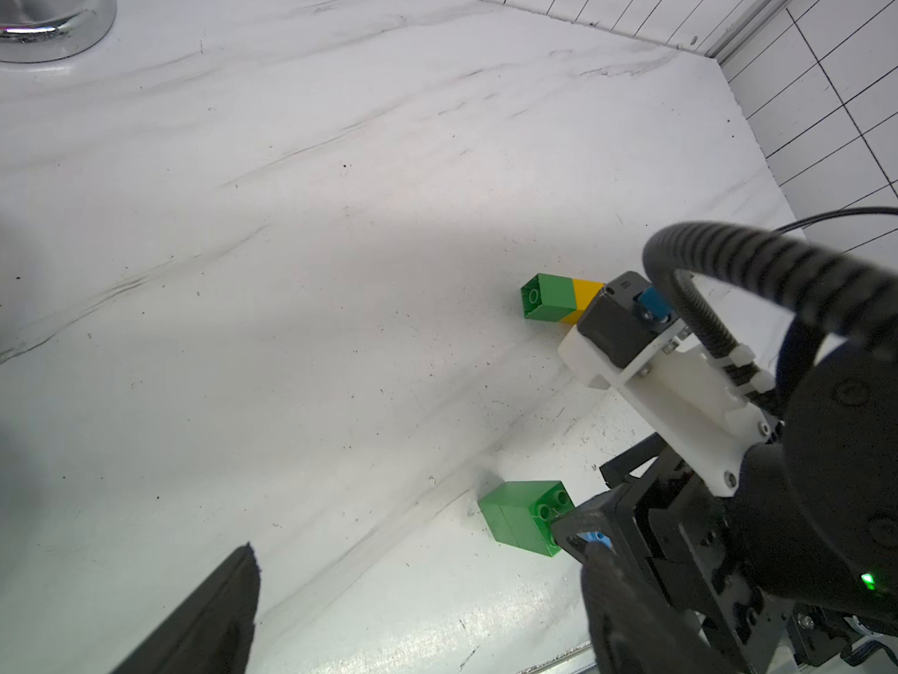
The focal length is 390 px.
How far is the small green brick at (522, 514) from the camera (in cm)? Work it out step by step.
Real size ≈ 4.9 cm
Edges: (514, 545), (532, 481)
Size in pixels = √((532 - 514)² + (545 - 481)²) = 66 px
Depth = focal length × real size / size in pixels = 390 × 4.9 / 66 = 29.0 cm
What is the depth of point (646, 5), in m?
0.578
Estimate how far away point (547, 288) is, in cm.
36.8
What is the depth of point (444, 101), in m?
0.444
